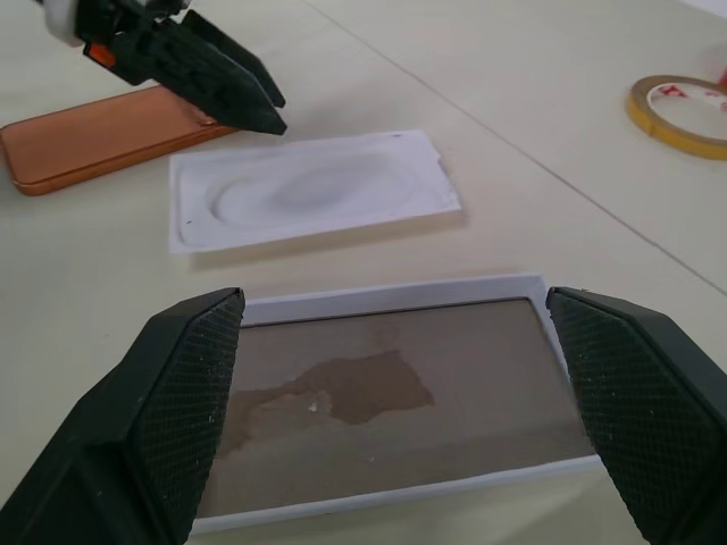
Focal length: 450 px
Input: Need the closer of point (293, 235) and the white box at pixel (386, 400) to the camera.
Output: the white box at pixel (386, 400)
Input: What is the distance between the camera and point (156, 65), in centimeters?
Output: 22.6 centimeters
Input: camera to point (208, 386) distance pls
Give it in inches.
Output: 3.1 inches
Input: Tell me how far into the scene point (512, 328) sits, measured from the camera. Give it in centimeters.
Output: 22.2 centimeters
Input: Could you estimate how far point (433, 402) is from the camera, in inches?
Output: 7.7 inches
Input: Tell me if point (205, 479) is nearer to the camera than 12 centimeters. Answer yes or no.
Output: yes
